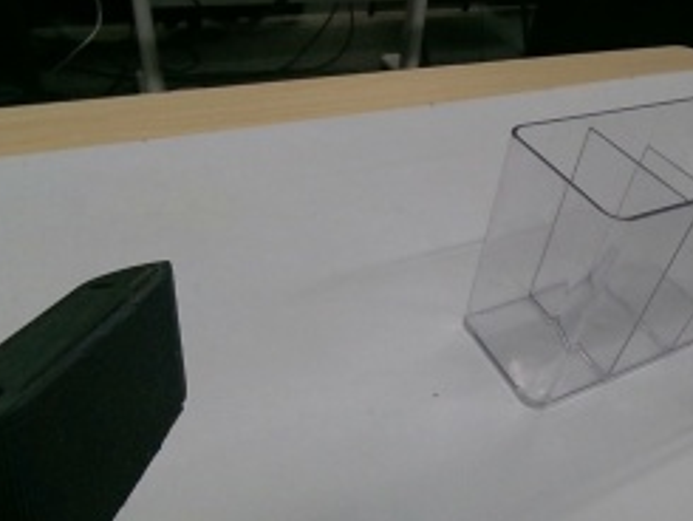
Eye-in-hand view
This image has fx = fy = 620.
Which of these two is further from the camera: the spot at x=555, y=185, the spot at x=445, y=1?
spot at x=445, y=1
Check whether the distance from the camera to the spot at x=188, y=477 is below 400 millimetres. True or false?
True.
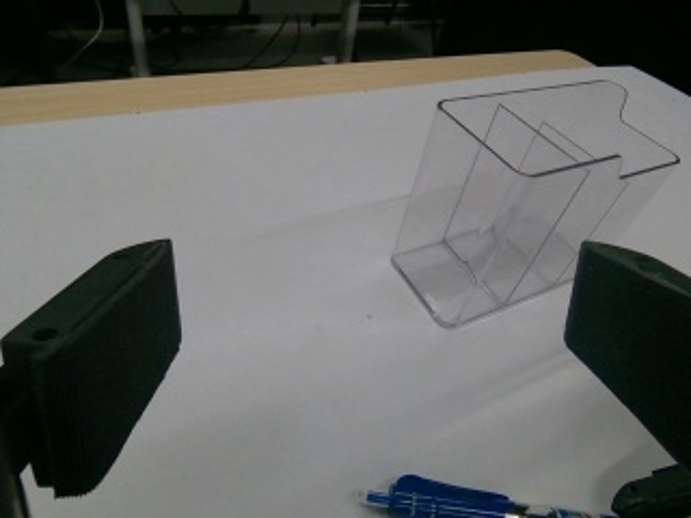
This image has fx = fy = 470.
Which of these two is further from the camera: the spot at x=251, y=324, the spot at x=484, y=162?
spot at x=251, y=324
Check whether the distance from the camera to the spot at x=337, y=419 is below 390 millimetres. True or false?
True.
